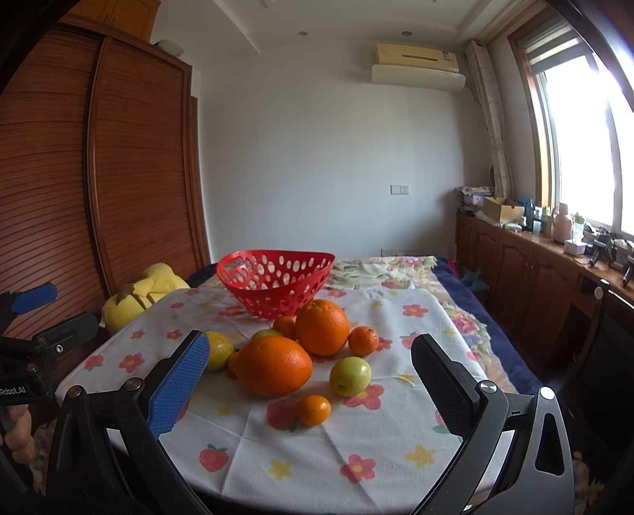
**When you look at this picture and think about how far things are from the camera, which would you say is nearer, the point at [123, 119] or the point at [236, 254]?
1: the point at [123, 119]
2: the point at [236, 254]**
2

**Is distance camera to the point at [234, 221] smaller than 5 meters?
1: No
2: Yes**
2

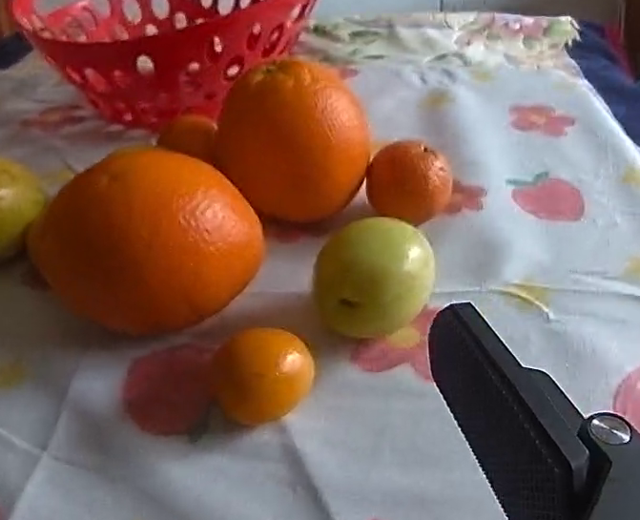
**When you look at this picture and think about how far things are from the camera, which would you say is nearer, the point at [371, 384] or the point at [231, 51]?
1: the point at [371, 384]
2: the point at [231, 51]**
1

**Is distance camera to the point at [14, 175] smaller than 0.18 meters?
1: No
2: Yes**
1

